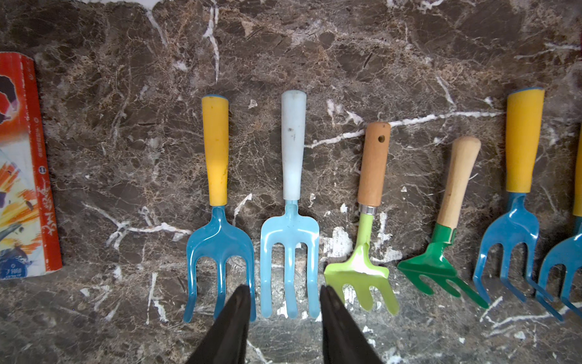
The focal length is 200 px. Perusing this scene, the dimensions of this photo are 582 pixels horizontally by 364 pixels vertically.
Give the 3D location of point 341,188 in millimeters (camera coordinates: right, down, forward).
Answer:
(63, 8, 227)

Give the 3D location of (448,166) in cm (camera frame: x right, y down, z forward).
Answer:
(18.6, -1.6, 23.2)

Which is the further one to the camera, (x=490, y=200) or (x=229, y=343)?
(x=490, y=200)

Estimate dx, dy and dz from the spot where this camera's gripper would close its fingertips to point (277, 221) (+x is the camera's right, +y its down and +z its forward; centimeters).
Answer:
(-0.7, -1.1, 11.8)

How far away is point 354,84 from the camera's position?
222 millimetres

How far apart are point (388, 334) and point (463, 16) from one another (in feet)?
1.130

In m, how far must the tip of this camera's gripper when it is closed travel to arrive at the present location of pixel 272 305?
0.157

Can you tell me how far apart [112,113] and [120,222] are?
0.354 ft

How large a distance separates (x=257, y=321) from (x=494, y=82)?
0.366 metres

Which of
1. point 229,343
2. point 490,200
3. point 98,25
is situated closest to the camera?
point 229,343

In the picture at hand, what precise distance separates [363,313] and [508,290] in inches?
6.88

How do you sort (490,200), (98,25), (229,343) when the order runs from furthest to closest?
(490,200), (98,25), (229,343)

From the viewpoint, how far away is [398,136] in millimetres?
227

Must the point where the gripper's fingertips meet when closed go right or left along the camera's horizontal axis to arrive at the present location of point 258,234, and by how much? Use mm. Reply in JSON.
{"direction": "left", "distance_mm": 29}

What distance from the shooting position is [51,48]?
0.208m

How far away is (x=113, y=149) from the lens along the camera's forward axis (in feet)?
0.705

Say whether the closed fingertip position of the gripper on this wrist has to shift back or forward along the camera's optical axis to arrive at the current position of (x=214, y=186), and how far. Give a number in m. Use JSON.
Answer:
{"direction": "forward", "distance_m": 0.107}

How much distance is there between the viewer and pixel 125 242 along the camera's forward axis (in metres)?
0.220

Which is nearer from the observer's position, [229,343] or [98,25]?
[229,343]

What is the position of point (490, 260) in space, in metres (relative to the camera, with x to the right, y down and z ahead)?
(0.242, 0.086, 0.238)

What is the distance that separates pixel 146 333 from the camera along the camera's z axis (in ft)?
0.738

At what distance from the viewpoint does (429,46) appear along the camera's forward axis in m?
0.224

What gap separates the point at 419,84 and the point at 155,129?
29.0 centimetres

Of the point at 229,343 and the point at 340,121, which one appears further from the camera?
the point at 340,121

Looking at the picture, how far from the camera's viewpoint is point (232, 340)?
0.231 feet

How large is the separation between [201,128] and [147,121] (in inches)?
2.20

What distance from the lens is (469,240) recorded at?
9.30 inches
